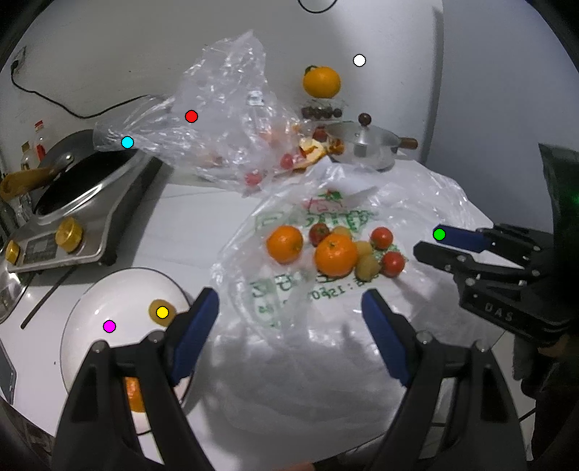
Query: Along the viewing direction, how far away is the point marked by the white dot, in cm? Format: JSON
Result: {"result_cm": 52.7}
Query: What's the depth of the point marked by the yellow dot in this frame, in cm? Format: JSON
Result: {"result_cm": 17.0}
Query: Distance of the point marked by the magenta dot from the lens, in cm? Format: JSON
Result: {"result_cm": 16.9}
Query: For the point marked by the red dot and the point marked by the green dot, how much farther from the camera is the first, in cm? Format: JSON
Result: {"result_cm": 10.1}
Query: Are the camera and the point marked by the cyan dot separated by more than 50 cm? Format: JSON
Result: {"result": false}
